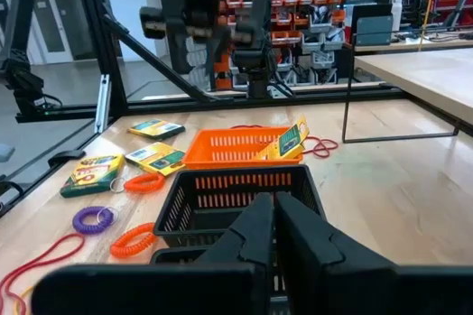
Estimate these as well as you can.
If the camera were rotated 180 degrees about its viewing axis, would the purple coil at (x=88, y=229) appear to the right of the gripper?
yes
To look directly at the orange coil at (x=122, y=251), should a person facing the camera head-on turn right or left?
right
